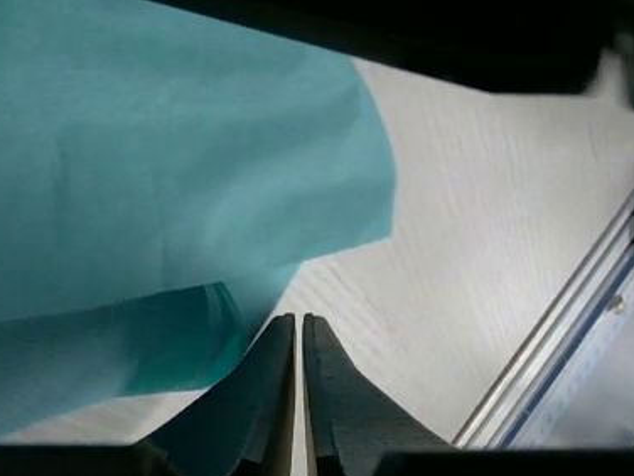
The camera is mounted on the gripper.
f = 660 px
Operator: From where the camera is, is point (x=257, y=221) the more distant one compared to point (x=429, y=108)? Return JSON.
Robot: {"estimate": false}
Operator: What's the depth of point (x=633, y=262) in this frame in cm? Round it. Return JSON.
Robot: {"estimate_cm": 41}
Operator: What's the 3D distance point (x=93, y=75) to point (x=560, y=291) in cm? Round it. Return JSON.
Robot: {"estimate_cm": 29}
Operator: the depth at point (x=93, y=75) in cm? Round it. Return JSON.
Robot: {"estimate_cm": 11}
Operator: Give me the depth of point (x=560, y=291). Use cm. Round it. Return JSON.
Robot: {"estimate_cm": 35}
